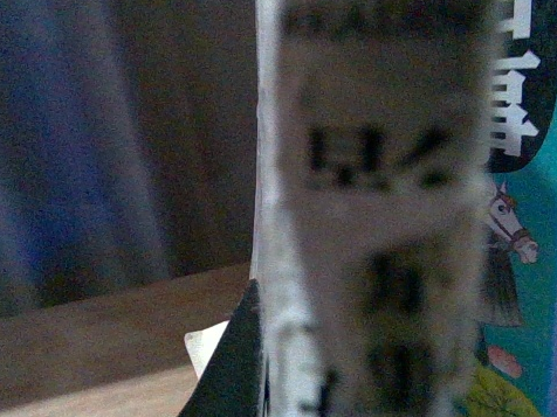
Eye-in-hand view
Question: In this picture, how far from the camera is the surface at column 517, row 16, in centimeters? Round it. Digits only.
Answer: 15

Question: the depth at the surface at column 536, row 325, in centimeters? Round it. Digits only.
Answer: 17

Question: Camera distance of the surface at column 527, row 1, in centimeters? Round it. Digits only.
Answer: 15

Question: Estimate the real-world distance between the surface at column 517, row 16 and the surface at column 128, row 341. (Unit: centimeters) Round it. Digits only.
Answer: 29

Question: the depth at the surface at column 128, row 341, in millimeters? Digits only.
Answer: 324

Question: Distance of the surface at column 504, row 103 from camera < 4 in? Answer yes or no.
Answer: No.

